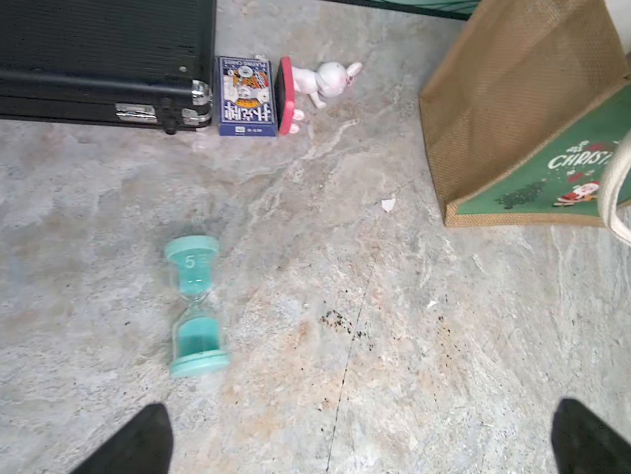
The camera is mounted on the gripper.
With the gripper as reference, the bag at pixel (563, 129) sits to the right.
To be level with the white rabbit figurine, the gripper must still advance 385 mm.
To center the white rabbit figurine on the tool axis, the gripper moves 41 mm to the left and 0 mm up.
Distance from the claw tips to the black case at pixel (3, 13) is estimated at 435 mm.
